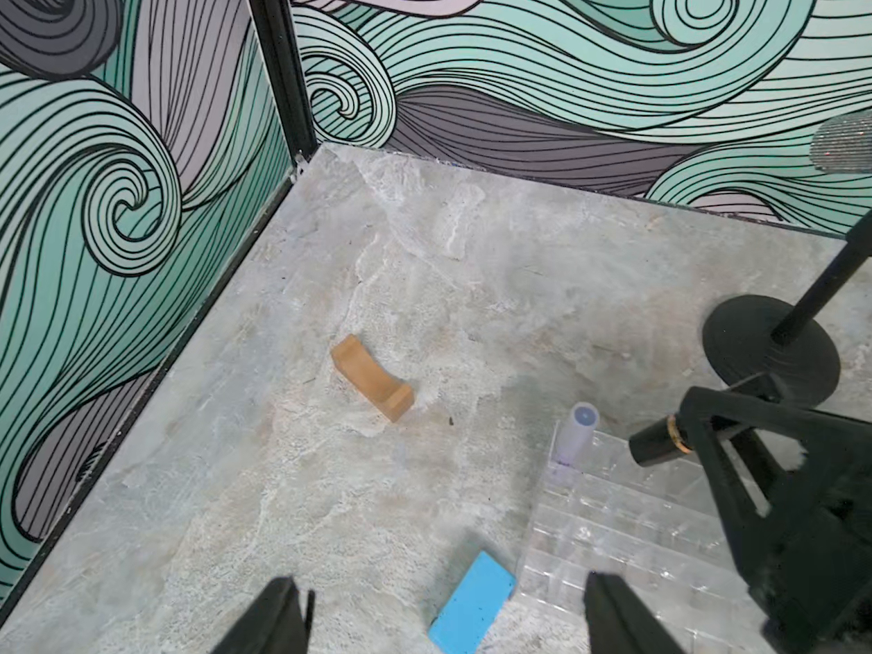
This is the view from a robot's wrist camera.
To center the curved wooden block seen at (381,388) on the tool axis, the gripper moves 5 centimetres to the left and 13 centimetres down.
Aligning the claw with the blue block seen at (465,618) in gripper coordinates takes 1 centimetre to the right and 18 centimetres down.
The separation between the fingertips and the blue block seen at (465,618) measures 22 centimetres.
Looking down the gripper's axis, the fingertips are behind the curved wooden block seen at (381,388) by 27 centimetres.
